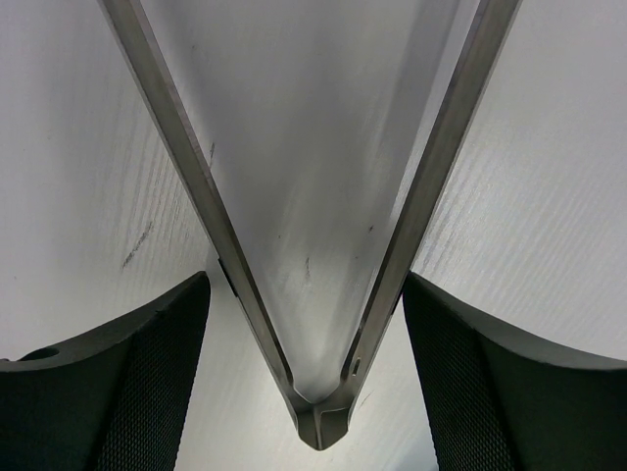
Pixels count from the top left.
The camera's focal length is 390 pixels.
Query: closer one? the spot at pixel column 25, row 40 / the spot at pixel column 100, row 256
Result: The spot at pixel column 25, row 40
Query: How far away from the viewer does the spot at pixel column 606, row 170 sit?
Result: 138 mm
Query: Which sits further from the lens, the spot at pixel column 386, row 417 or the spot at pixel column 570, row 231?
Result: The spot at pixel column 386, row 417
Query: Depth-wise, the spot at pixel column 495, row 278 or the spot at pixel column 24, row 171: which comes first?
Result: The spot at pixel column 24, row 171
